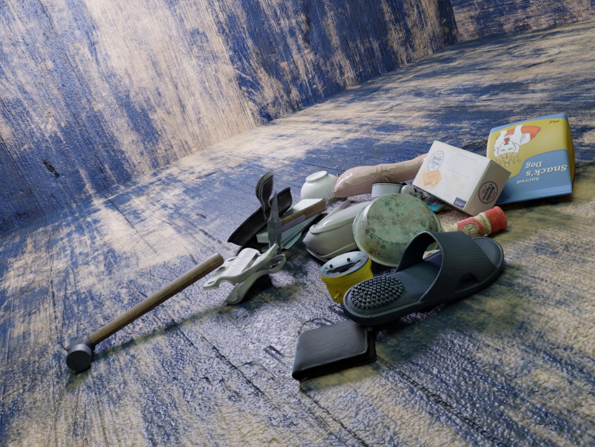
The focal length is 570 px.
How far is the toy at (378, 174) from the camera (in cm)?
129.2
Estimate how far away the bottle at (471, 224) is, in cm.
96.8
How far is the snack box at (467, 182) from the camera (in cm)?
109.7
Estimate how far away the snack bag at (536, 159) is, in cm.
108.7
